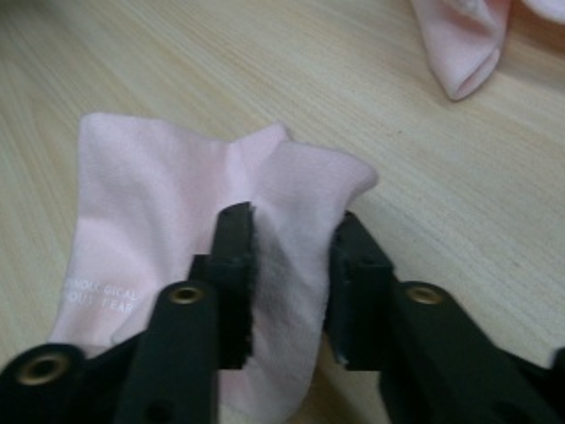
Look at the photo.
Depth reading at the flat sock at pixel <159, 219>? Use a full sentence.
The flat sock at pixel <159, 219> lies at roughly 10.0 cm from the camera.
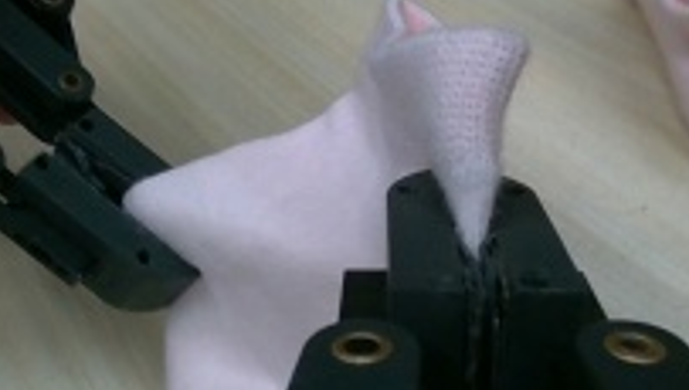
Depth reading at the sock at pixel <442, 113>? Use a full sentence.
The sock at pixel <442, 113> lies at roughly 9.7 cm from the camera.
